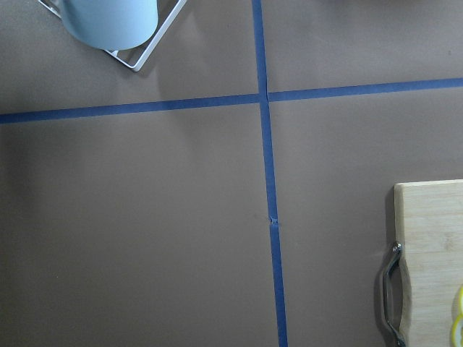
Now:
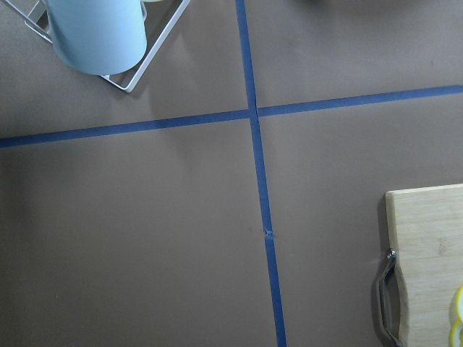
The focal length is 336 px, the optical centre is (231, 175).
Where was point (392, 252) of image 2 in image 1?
[398, 245]
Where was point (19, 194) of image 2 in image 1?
[21, 171]
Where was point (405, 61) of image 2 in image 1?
[422, 50]
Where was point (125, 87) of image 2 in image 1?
[133, 66]
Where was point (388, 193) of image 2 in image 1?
[397, 185]
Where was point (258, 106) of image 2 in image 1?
[269, 91]
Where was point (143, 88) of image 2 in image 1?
[151, 67]
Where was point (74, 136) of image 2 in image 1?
[79, 114]
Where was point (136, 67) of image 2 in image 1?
[145, 44]
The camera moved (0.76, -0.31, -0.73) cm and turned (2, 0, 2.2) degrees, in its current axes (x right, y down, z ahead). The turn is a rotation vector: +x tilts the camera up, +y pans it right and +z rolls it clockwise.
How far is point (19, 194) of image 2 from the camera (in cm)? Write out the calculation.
In image 1: (21, 171)
Lens distortion: small
Without the rotation = (21, 171) rotated by (-2, 0, -2.2) degrees = (21, 191)
Parallax in y = 191 - 194 = -3 px, too small to triangulate
Depth: about 36.6 cm
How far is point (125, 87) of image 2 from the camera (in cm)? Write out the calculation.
In image 1: (133, 66)
Lens distortion: small
Without the rotation = (133, 66) rotated by (-2, 0, -2.2) degrees = (130, 83)
Parallax in x = 130 - 125 = 5 px, too small to triangulate
Depth: about 36.8 cm
